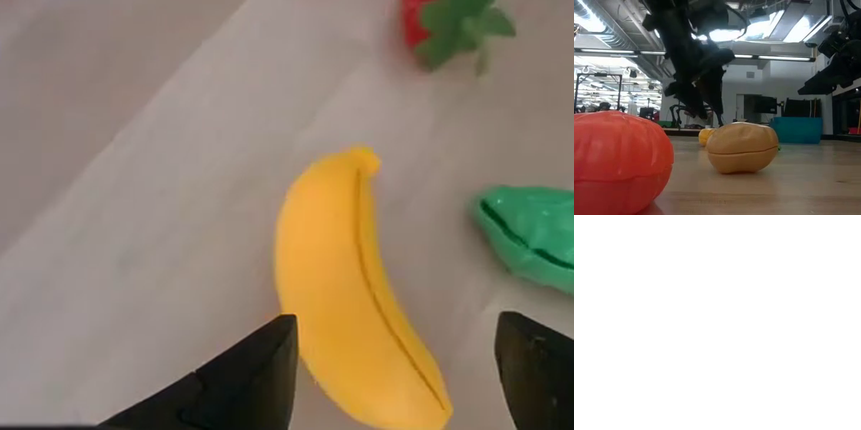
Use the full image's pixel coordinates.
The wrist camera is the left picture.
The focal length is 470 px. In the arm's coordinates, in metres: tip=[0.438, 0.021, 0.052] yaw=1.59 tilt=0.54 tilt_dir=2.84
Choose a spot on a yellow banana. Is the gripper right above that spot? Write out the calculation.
Yellow banana: at (354, 299)
Going straight down, the gripper lands at: (369, 334)
Error right in the image ≈ -0.004 m
Error up in the image ≈ 0.009 m
Image right, in the arm's axes = (cos(yaw), sin(yaw)) = (cos(1.59), sin(1.59)) = (-0.019, 1.000)
Image up, in the arm's axes = (-sin(yaw), cos(yaw)) = (-1.000, -0.019)
Move = error right * image right + error up * image up = -0.004 * (-0.019, 1.000) + 0.009 * (-1.000, -0.019) = (-0.009, -0.004) m
New position = tip + move = (0.438, 0.021) + (-0.009, -0.004) = (0.429, 0.017) m
Distance to move = sqrt((-0.009)^2 + (-0.004)^2) = 0.010 m
Lined up (within 0.02 m)? 0.010 < 0.02, so yes
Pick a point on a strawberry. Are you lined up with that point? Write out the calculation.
Strawberry: at (454, 20)
Going straight down, the gripper lands at: (369, 334)
Error right in the image ≈ 0.031 m
Error up in the image ≈ 0.102 m
Image right, in the arm's axes = (cos(yaw), sin(yaw)) = (cos(1.59), sin(1.59)) = (-0.019, 1.000)
Image up, in the arm's axes = (-sin(yaw), cos(yaw)) = (-1.000, -0.019)
Move = error right * image right + error up * image up = 0.031 * (-0.019, 1.000) + 0.102 * (-1.000, -0.019) = (-0.103, 0.029) m
New position = tip + move = (0.438, 0.021) + (-0.103, 0.029) = (0.335, 0.050) m
Distance to move = sqrt((-0.103)^2 + 0.029^2) = 0.107 m
Lined up (within 0.02 m)? 0.107 >= 0.02, so no
